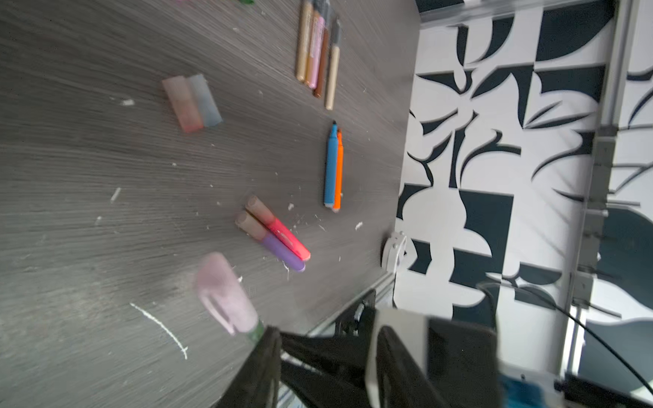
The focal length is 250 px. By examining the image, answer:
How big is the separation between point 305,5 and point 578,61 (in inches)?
28.56

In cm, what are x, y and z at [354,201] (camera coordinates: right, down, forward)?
(5.7, -0.6, 49.7)

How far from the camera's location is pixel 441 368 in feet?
0.296

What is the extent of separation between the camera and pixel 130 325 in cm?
18.7

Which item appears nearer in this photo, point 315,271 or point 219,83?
point 219,83

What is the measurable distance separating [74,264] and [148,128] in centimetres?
9.3

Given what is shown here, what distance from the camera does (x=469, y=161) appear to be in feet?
2.397

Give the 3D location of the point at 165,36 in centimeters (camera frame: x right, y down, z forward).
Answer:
(-11.7, -11.4, 17.9)

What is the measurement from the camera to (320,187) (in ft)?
1.269

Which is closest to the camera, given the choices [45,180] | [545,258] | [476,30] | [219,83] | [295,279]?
[45,180]

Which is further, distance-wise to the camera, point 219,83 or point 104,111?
point 219,83

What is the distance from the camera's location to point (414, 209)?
0.812 m

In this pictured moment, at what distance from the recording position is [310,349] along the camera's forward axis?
0.168 m

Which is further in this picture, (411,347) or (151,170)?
(151,170)

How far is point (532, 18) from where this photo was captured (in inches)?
25.63

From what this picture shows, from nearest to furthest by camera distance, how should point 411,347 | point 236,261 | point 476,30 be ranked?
1. point 411,347
2. point 236,261
3. point 476,30

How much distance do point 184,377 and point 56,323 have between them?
11.7 cm

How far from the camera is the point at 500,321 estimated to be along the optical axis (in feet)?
2.283

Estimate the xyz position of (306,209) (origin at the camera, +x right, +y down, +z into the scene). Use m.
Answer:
(-0.028, 0.007, 0.361)

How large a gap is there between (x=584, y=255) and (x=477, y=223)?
8.85 inches

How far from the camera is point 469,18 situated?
0.720 m

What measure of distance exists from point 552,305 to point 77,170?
0.913m

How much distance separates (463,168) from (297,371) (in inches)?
29.25
